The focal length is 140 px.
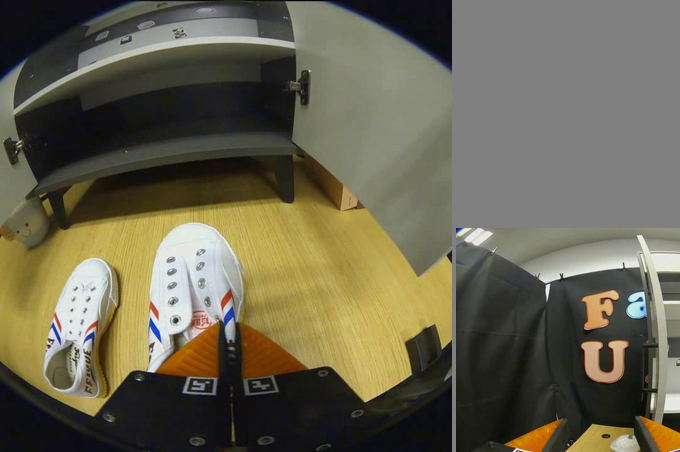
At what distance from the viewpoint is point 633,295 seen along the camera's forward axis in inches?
33.74

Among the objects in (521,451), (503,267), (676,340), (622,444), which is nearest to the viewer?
(521,451)

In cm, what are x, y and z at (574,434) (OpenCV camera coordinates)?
(0.2, 85.3, 88.8)

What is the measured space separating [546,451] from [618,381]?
84.5 centimetres

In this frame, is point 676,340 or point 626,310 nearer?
point 676,340

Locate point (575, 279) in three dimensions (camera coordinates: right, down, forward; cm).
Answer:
(3.6, -62.4, 116.8)

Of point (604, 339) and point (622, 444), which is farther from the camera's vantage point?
point (604, 339)

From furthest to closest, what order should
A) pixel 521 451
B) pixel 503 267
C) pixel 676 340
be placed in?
pixel 503 267, pixel 676 340, pixel 521 451

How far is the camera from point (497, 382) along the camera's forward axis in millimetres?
696

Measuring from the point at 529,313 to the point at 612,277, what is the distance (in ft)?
2.366

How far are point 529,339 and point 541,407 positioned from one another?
1.811ft

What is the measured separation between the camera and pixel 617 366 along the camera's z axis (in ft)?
2.735

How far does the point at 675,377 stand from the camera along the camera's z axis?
1.809 ft

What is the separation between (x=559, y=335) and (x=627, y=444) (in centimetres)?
93.1

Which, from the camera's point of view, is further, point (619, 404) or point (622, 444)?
point (619, 404)

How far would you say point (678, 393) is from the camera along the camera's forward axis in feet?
1.705

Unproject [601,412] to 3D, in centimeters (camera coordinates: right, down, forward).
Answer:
(21.0, 57.0, 83.8)

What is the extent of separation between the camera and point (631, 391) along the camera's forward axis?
2.495ft

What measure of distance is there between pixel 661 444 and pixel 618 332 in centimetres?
86.7

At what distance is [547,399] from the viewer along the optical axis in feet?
3.109

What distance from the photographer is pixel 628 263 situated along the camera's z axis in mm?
1034

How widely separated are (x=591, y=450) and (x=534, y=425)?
1.461ft

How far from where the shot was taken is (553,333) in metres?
1.125
